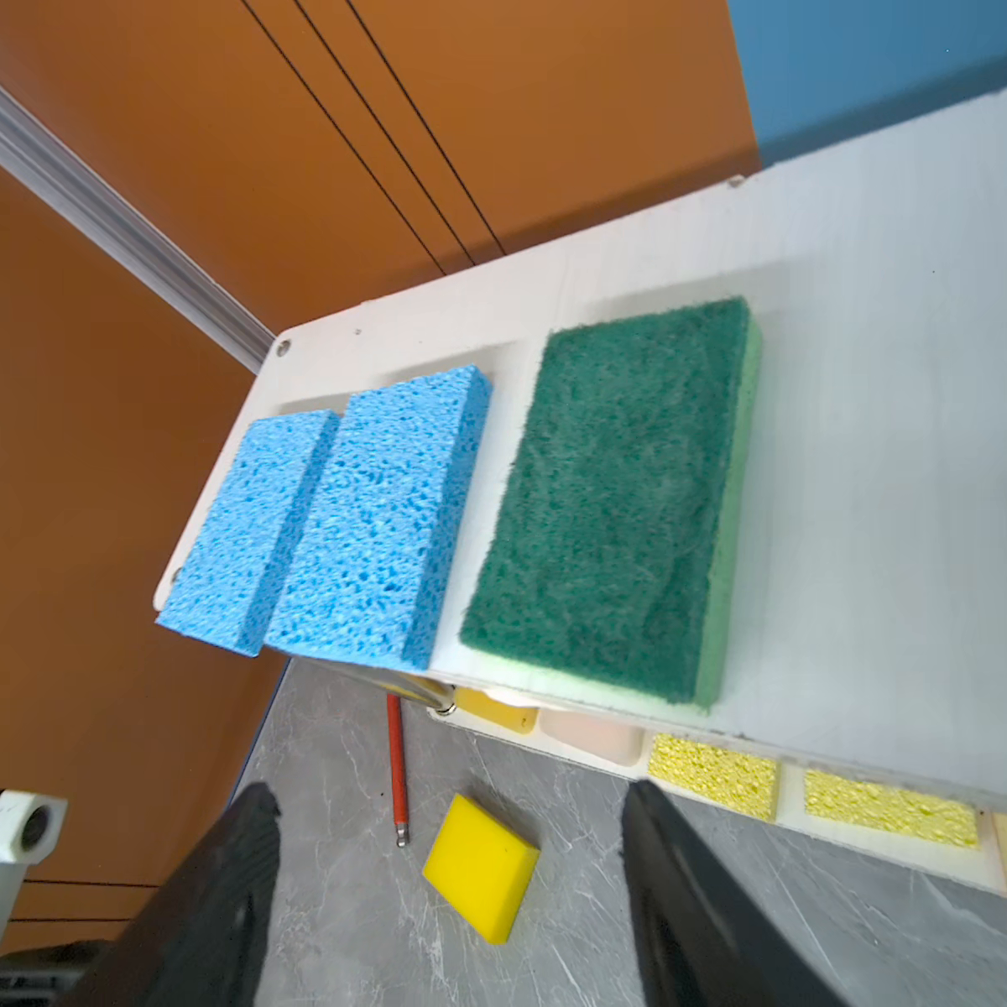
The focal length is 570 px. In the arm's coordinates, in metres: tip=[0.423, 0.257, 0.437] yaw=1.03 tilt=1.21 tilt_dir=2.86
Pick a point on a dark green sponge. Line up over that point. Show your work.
Dark green sponge: pixel (609, 564)
Spot straight below the gripper: (803, 914)
Offset right in the picture ≈ 0.021 m (measured parallel to the ground, though from here the point appears left of the landing spot)
Offset up in the picture ≈ 0.064 m
Picture right, in the arm's axes = (cos(yaw), sin(yaw)) = (cos(1.03), sin(1.03)) = (0.515, 0.857)
Picture up, in the arm's axes = (-sin(yaw), cos(yaw)) = (-0.857, 0.515)
Move = offset right · picture right + offset up · picture up = 0.021 · (0.515, 0.857) + 0.064 · (-0.857, 0.515) = (-0.044, 0.051) m
New position = tip + move = (0.423, 0.257) + (-0.044, 0.051) = (0.379, 0.308) m
Distance to move = √((-0.044)² + 0.051²) = 0.067 m
Lined up before the move (within 0.02 m)? 0.067 ≥ 0.02, so no
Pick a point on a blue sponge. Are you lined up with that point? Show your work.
Blue sponge: pixel (362, 592)
Spot straight below the gripper: (803, 914)
Offset right in the picture ≈ -0.075 m
Offset up in the picture ≈ 0.087 m
Picture right, in the arm's axes = (cos(yaw), sin(yaw)) = (cos(1.03), sin(1.03)) = (0.515, 0.857)
Picture up, in the arm's axes = (-sin(yaw), cos(yaw)) = (-0.857, 0.515)
Move = offset right · picture right + offset up · picture up = -0.075 · (0.515, 0.857) + 0.087 · (-0.857, 0.515) = (-0.113, -0.019) m
New position = tip + move = (0.423, 0.257) + (-0.113, -0.019) = (0.310, 0.238) m
Distance to move = √((-0.113)² + (-0.019)²) = 0.115 m
Lined up (within 0.02 m)? 0.115 ≥ 0.02, so no
